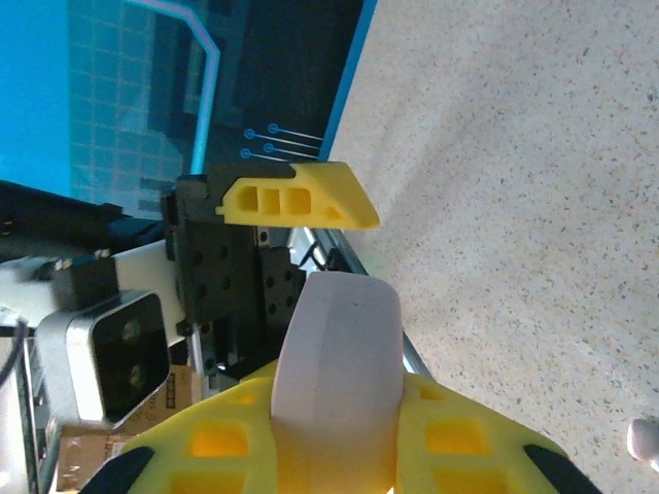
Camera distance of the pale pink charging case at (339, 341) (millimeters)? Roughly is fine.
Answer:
82 mm
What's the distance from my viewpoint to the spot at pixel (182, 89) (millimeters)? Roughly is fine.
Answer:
644 mm
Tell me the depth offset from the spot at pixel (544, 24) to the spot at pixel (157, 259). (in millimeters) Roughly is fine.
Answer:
-123 mm
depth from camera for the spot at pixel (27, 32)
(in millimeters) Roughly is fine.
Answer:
550 mm
